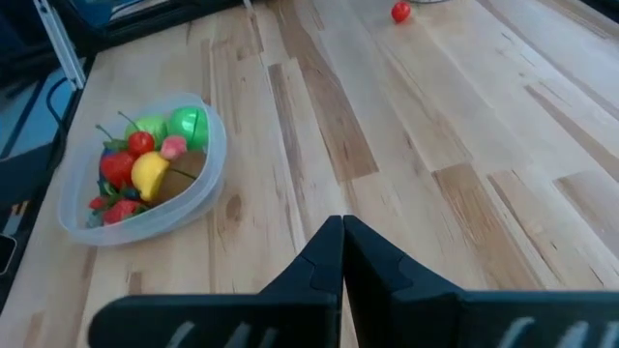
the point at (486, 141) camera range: 312 millimeters
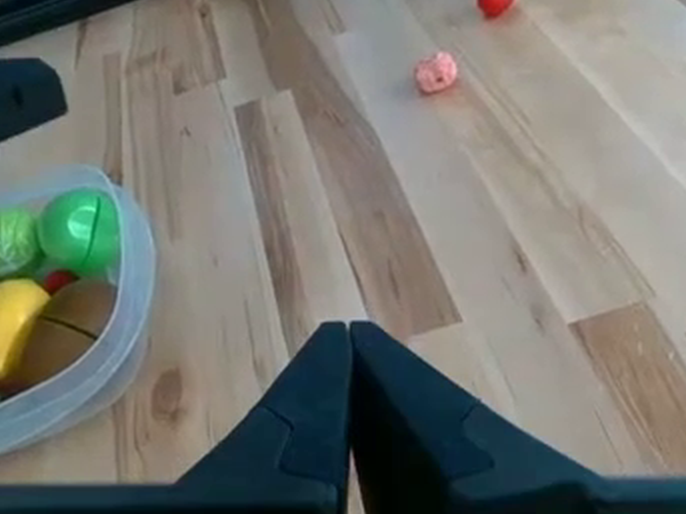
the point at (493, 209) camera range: 371 millimeters
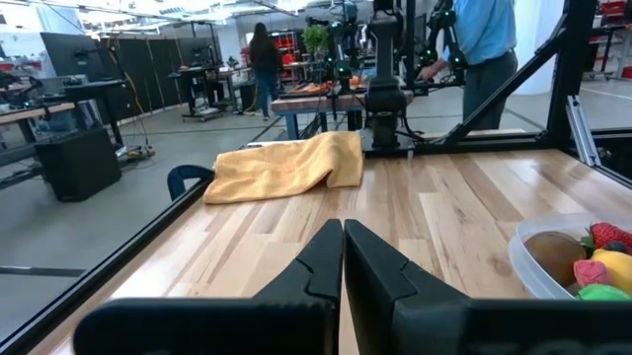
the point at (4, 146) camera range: 3049 millimeters
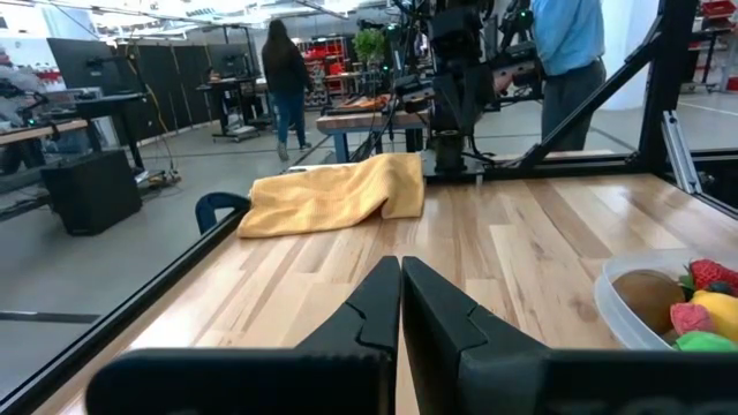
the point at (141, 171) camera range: 3712 millimeters
